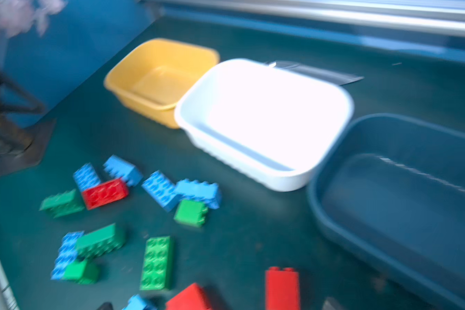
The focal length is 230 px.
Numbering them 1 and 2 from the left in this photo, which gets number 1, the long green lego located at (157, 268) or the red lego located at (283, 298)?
The long green lego

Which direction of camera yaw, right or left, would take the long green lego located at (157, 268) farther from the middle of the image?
Right

